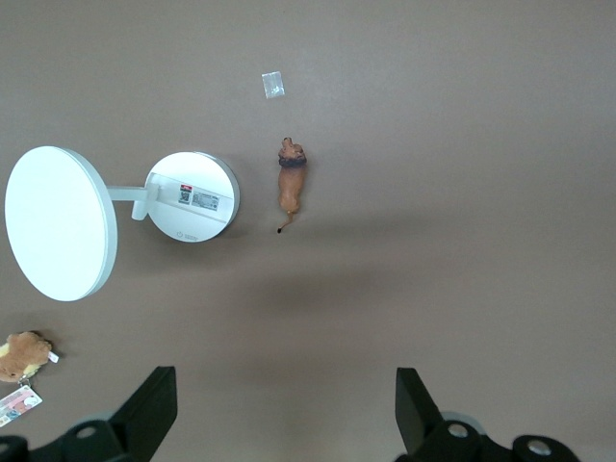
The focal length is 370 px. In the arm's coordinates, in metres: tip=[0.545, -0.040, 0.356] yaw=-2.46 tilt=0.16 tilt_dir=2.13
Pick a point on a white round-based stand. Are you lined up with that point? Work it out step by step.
White round-based stand: pixel (59, 206)
Going straight down, the gripper lands at: (308, 215)
Gap right in the picture ≈ -0.177 m
Gap up in the picture ≈ 0.057 m
Picture right, in the arm's axes = (cos(yaw), sin(yaw)) = (cos(-2.46), sin(-2.46)) = (-0.777, -0.630)
Picture up, in the arm's axes = (-sin(yaw), cos(yaw)) = (0.630, -0.777)
Move = gap right · picture right + gap up · picture up = -0.177 · (-0.777, -0.630) + 0.057 · (0.630, -0.777) = (0.173, 0.067) m
Goal = tip + move = (0.545, -0.040) + (0.173, 0.067) = (0.718, 0.027) m
Length of the move = √(0.173² + 0.067²) = 0.186 m
Lined up (within 0.02 m)? 0.186 ≥ 0.02, so no
